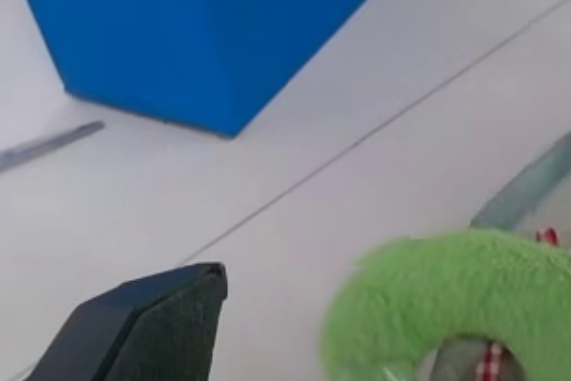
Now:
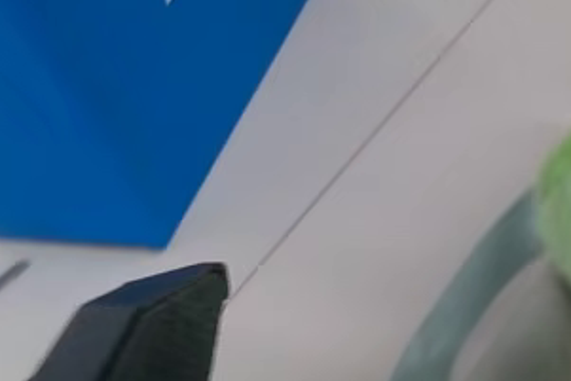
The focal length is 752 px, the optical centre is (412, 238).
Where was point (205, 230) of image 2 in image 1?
[276, 129]
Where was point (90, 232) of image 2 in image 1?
[168, 108]
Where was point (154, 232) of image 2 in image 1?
[227, 121]
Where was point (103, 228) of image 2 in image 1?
[181, 106]
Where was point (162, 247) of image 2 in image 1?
[232, 137]
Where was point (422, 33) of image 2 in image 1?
[510, 4]
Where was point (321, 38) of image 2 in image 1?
out of view
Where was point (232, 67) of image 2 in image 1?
out of view
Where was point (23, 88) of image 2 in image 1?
out of view
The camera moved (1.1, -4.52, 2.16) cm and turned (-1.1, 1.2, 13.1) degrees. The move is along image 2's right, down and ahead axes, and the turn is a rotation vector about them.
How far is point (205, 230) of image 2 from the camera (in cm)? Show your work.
Match in image 1: (276, 129)
Lens distortion: small
Corrected for the turn = (276, 129) rotated by (1.1, -1.2, -13.1) degrees = (236, 150)
Shift in y = 150 - 230 = -80 px
Pixels from centre = 150 - 238 = -88 px
Depth = (focal length · move down - pixels from centre · move ahead) / shift = (752 · (-4.52) - (-88) · 2.16) / (-80) = (-3399.04 - (-190.08)) / (-80) = -3208.96 / (-80) = 40.1 cm
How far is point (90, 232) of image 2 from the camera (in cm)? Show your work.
Match in image 1: (168, 108)
Lens distortion: small
Corrected for the turn = (168, 108) rotated by (1.1, -1.2, -13.1) degrees = (125, 153)
Shift in y = 153 - 232 = -79 px
Pixels from centre = 153 - 238 = -85 px
Depth = (focal length · move down - pixels from centre · move ahead) / shift = (752 · (-4.52) - (-85) · 2.16) / (-79) = (-3399.04 - (-183.6)) / (-79) = -3215.44 / (-79) = 40.7 cm
